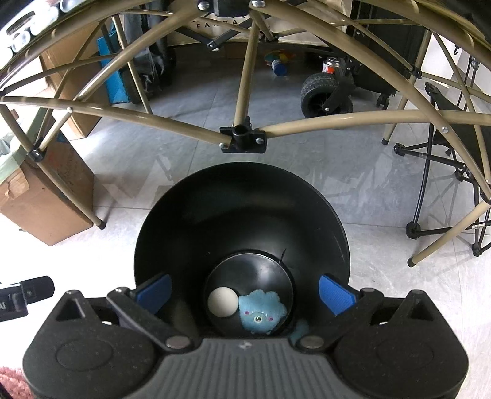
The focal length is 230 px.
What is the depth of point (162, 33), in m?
0.132
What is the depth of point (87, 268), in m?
0.495
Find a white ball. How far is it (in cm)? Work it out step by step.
Location: (223, 301)
Edges: (206, 302), (238, 302)
Span in pixels = 238 - 206 = 32 px
Actual span ≈ 6.2 cm
Distance = focal length × actual span / span in pixels = 230 × 6.2 / 32 = 44.6 cm
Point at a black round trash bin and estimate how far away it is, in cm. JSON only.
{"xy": [242, 215], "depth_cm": 34.2}
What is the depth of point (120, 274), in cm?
48.9
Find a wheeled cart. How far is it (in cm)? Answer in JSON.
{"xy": [325, 92], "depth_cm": 57.2}
